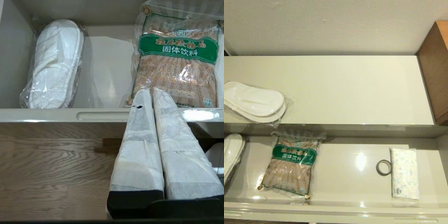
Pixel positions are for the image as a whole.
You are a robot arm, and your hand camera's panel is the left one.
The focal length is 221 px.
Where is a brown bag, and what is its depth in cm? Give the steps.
Location: (177, 60)
Endpoints: (134, 46), (218, 57)
Size in the image = √((218 - 134)² + (57 - 46)²) = 85 px
Physical size ≈ 21.1 cm
Depth = focal length · physical size / size in the image = 221 · 21.1 / 85 = 54.9 cm
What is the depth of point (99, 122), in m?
0.323
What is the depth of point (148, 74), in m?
0.507
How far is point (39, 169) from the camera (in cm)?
89.4
